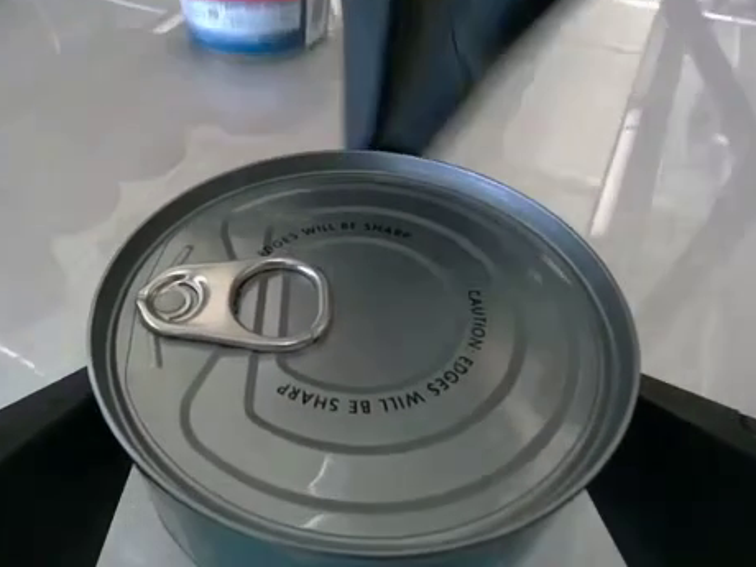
1. Euclidean distance, fingertips → the tin near (365,375)?
2.7 centimetres.
